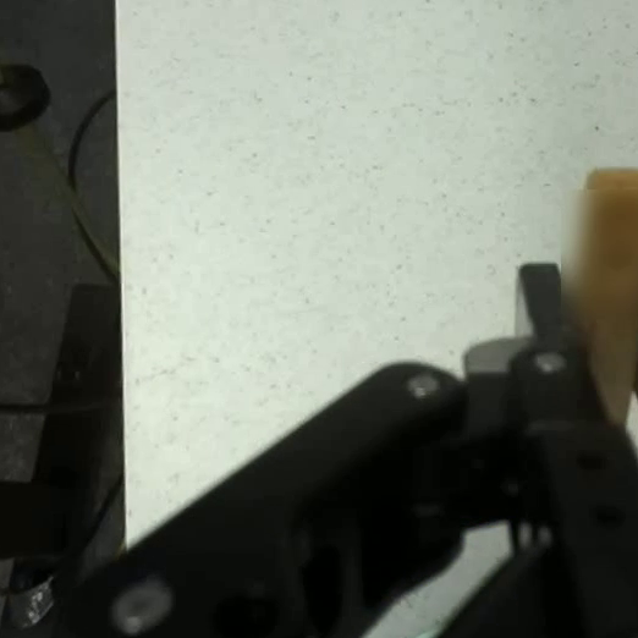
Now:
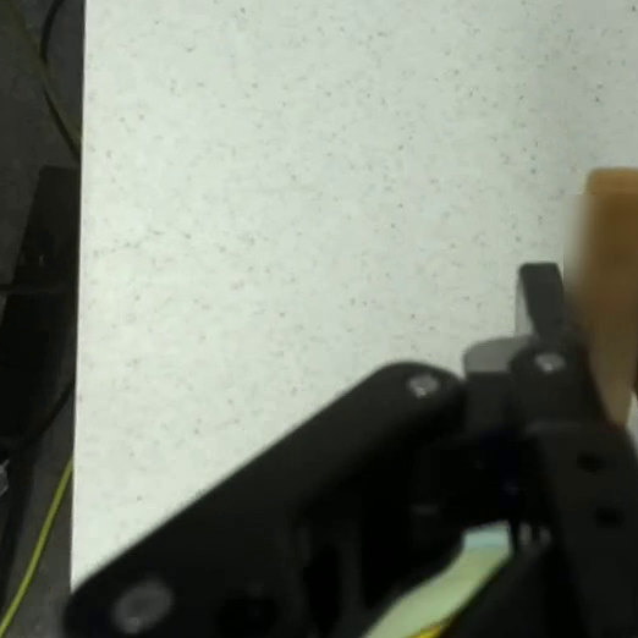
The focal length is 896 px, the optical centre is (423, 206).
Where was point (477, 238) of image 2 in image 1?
[473, 344]
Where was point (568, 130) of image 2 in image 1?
[548, 239]
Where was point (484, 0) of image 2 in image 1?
[466, 130]
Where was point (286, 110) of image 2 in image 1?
[297, 240]
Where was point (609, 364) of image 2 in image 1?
on the gripper
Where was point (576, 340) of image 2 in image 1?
on the gripper
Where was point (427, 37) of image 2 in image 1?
[417, 166]
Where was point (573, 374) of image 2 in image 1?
on the gripper
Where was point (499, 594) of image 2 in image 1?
on the gripper
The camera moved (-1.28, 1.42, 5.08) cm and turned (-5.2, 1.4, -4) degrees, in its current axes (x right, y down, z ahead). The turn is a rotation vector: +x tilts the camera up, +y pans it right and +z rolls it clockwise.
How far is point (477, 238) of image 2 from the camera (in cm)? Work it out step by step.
Same point in image 1: (473, 344)
Lens distortion: small
With the camera's turn undone = (473, 344) rotated by (5.2, -1.4, 4) degrees = (444, 264)
Disparity in x = 444 - 477 = -33 px
Pixels from centre = 444 - 423 = 21 px
Depth = (focal length * move right - pixels from centre * move ahead) / disparity = (896 * (-1.28) - 21 * 5.08) / (-33) = (-1146.88 - 106.68) / (-33) = -1253.56 / (-33) = 38.0 cm
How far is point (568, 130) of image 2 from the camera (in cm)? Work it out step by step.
Same point in image 1: (548, 239)
Lens distortion: small
With the camera's turn undone = (548, 239) rotated by (5.2, -1.4, 4) degrees = (526, 166)
Disparity in x = 526 - 568 = -42 px
Pixels from centre = 526 - 423 = 103 px
Depth = (focal length * move right - pixels from centre * move ahead) / disparity = (896 * (-1.28) - 103 * 5.08) / (-42) = (-1146.88 - 523.24) / (-42) = -1670.12 / (-42) = 39.8 cm
